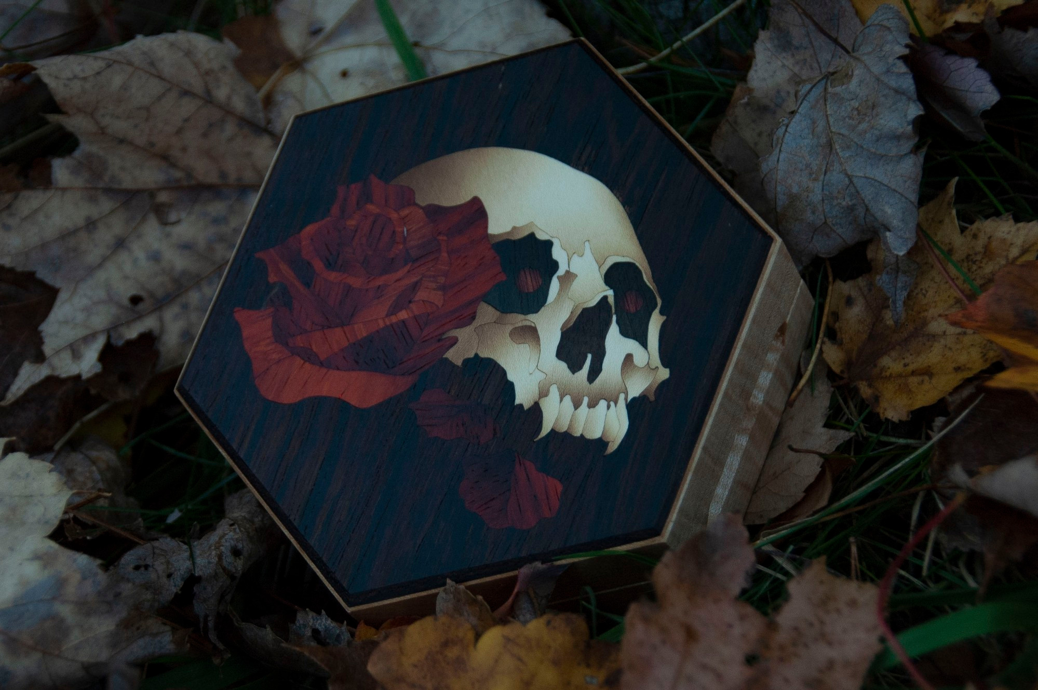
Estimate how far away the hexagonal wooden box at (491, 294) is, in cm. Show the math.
Edge pixels: (184, 405), (785, 246)
Physical span ≈ 13.6 cm
Apparent span = √((785 - 184)² + (405 - 246)²) = 622 px
Focal length ≈ 2110 px
Distance = focal length × physical span / apparent span = 2110 × 13.6 / 622 = 46.1 cm
